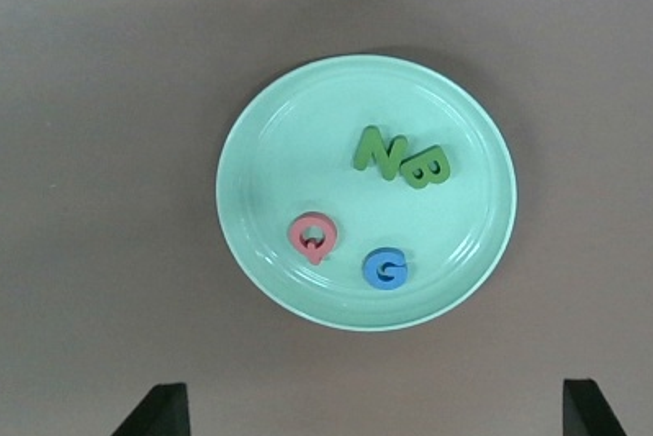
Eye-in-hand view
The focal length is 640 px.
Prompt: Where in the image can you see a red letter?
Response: (313, 240)

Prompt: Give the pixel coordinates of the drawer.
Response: drawer not found

